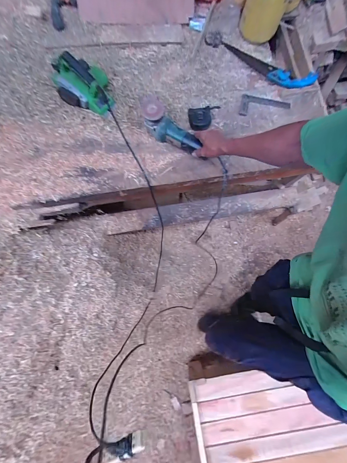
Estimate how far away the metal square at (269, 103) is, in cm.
88.6
